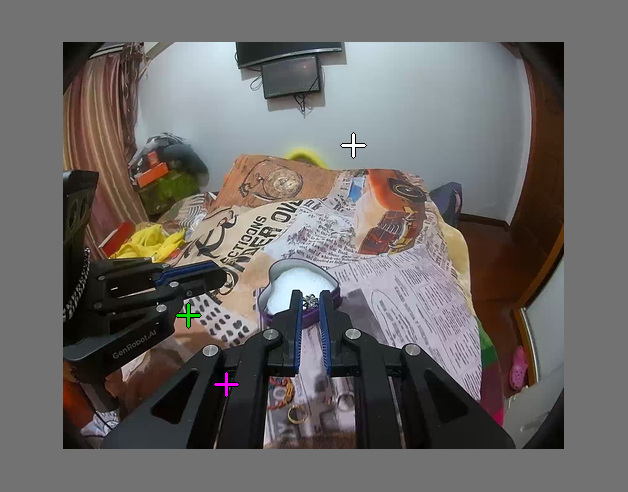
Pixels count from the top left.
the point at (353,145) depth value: 1.227 meters
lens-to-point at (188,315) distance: 0.208 meters
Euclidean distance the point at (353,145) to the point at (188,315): 1.376 meters
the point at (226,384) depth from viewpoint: 0.059 meters
